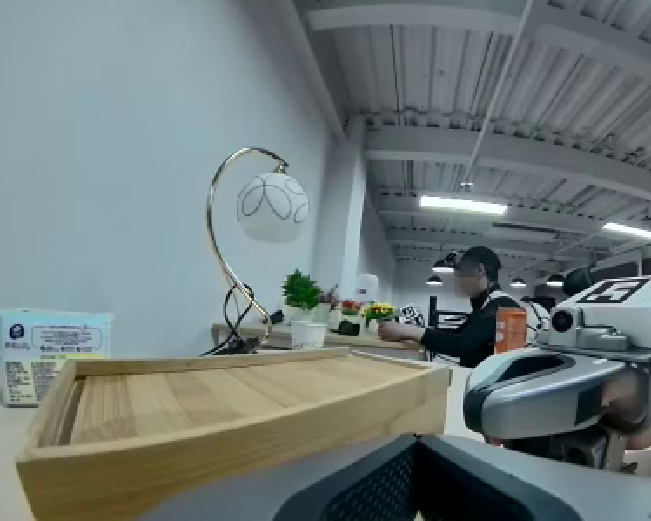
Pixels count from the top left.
Query: Which has more distance from the camera: pixel (422, 216) or pixel (570, 115)?
Result: Pixel (422, 216)
Query: Compute the depth of pixel (561, 270) in camera coordinates.
Result: About 3.62 m
Query: If I'm looking through this camera, how far away is pixel (550, 154)?
Result: About 2.29 m
Query: What is the depth value of pixel (533, 281)?
Result: About 3.79 m
Query: How far off is pixel (249, 457) from whoever took this picture?
Result: About 0.09 m
Query: Tell me how far it is between pixel (570, 115) and pixel (550, 154).
Result: About 0.52 m
